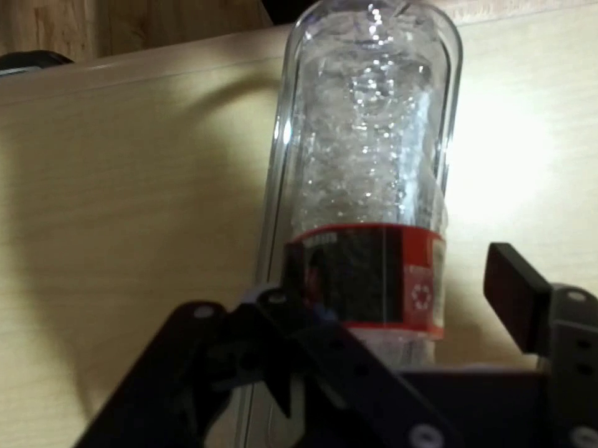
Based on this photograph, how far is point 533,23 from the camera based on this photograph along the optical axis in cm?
24.8

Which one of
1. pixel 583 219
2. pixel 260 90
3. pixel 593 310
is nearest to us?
pixel 593 310

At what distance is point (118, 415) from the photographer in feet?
0.273

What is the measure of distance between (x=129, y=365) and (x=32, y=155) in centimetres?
14.9

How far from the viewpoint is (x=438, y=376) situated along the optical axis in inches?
3.71

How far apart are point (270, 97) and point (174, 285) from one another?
12.8 cm

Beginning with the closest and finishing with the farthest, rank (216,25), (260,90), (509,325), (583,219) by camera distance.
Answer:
1. (509,325)
2. (583,219)
3. (260,90)
4. (216,25)

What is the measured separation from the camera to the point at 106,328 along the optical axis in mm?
289

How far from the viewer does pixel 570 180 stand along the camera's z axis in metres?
0.241

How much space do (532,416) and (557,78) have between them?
0.725 ft

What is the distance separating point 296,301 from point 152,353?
0.126 feet

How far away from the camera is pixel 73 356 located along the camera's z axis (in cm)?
29.2

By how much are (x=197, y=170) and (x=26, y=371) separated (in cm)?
17.0

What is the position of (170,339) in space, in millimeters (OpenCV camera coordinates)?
(-29, 26, 104)

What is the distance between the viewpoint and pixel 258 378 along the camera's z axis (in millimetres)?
120

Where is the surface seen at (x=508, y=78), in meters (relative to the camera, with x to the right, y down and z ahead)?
(0.116, -0.081, 0.249)

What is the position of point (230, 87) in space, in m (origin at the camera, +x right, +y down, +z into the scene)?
(-0.041, -0.083, 0.279)

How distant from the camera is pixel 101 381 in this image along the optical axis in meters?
0.288

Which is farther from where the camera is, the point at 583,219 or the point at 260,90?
the point at 260,90

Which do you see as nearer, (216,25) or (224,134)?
(224,134)

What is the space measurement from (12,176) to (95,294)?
96 millimetres

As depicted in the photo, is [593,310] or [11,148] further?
[11,148]

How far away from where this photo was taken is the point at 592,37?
0.242m
